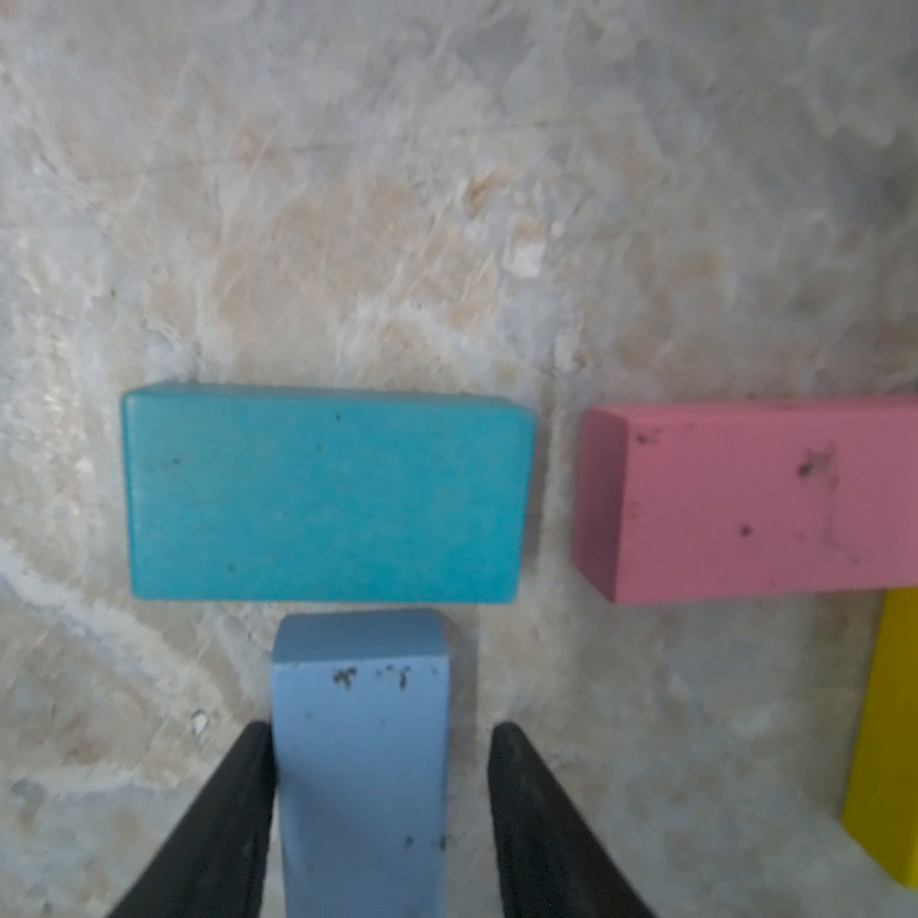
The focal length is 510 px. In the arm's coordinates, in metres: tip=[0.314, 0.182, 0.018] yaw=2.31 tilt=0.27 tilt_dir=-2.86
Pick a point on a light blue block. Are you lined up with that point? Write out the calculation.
Light blue block: at (359, 756)
Spot straight below the gripper: (390, 752)
Error right in the picture: about -0.006 m
Error up in the picture: about 0.007 m
Picture right, in the arm's axes = (cos(yaw), sin(yaw)) = (cos(2.31), sin(2.31)) = (-0.674, 0.739)
Picture up, in the arm's axes = (-sin(yaw), cos(yaw)) = (-0.739, -0.674)
Move = error right * picture right + error up * picture up = -0.006 * (-0.674, 0.739) + 0.007 * (-0.739, -0.674) = (-0.001, -0.009) m
Target = tip + move = (0.314, 0.182) + (-0.001, -0.009) = (0.313, 0.173) m
Length of the move = sqrt((-0.001)^2 + (-0.009)^2) = 0.009 m
Lined up (within 0.02 m)? 0.009 < 0.02, so yes
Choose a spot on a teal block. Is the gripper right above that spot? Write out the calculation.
Teal block: at (326, 493)
Spot straight below the gripper: (390, 752)
Error right in the picture: about -0.011 m
Error up in the picture: about 0.049 m
Picture right, in the arm's axes = (cos(yaw), sin(yaw)) = (cos(2.31), sin(2.31)) = (-0.674, 0.739)
Picture up, in the arm's axes = (-sin(yaw), cos(yaw)) = (-0.739, -0.674)
Move = error right * picture right + error up * picture up = -0.011 * (-0.674, 0.739) + 0.049 * (-0.739, -0.674) = (-0.029, -0.041) m
Target = tip + move = (0.314, 0.182) + (-0.029, -0.041) = (0.285, 0.141) m
Length of the move = sqrt((-0.029)^2 + (-0.041)^2) = 0.050 m
Lined up (within 0.02 m)? 0.050 >= 0.02, so no
